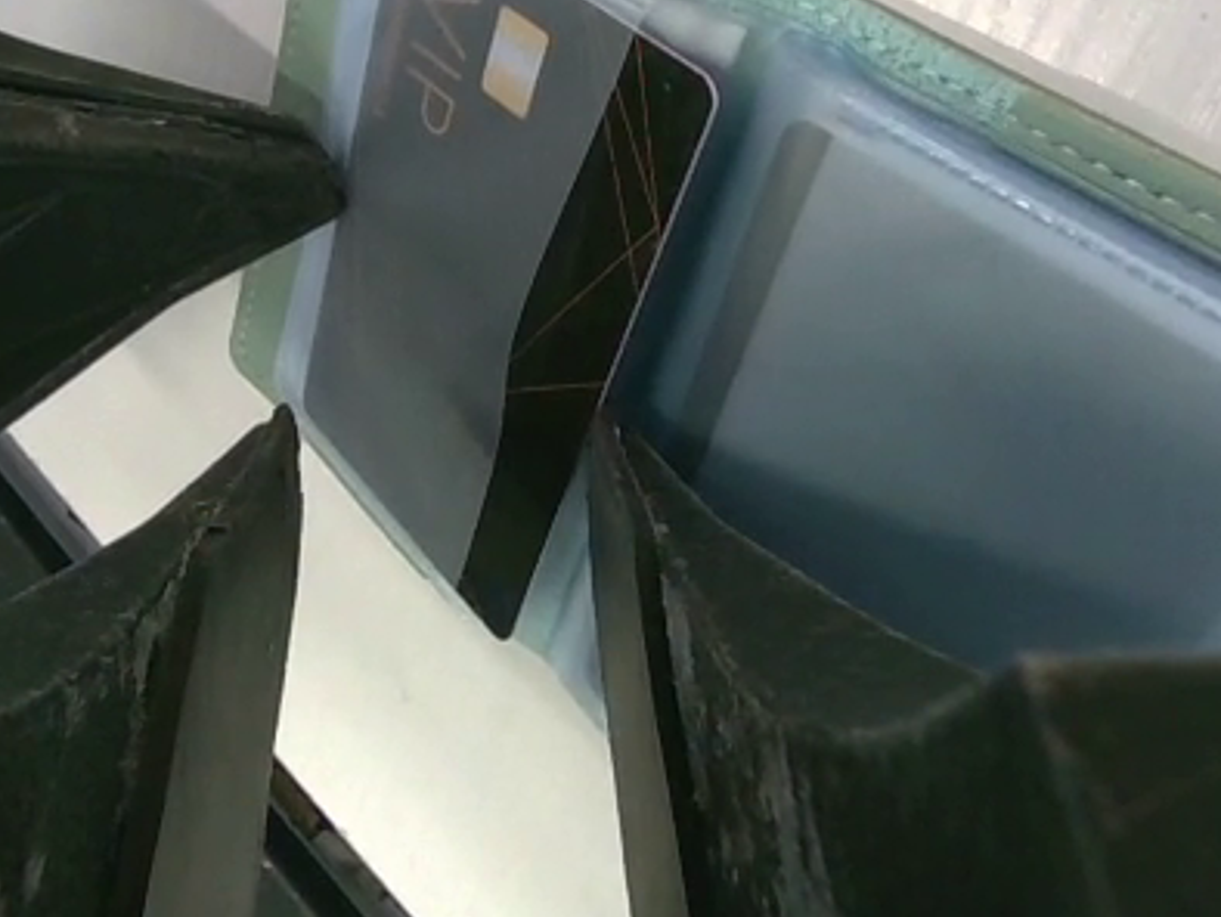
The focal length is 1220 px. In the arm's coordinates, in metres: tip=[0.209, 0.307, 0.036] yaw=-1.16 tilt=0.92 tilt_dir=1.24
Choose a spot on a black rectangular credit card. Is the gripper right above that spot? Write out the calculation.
Black rectangular credit card: pixel (506, 215)
Where the gripper would land: (511, 422)
Offset right in the image ≈ 0.000 m
Offset up in the image ≈ 0.028 m
Image right, in the arm's axes = (cos(yaw), sin(yaw)) = (cos(-1.16), sin(-1.16)) = (0.399, -0.917)
Image up, in the arm's axes = (-sin(yaw), cos(yaw)) = (0.917, 0.399)
Move = offset right × image right + offset up × image up = 0.000 × (0.399, -0.917) + 0.028 × (0.917, 0.399) = (0.026, 0.011) m
New position = tip + move = (0.209, 0.307) + (0.026, 0.011) = (0.235, 0.318) m
Distance to move = √(0.026² + 0.011²) = 0.028 m
Lined up (within 0.02 m)? 0.028 ≥ 0.02, so no
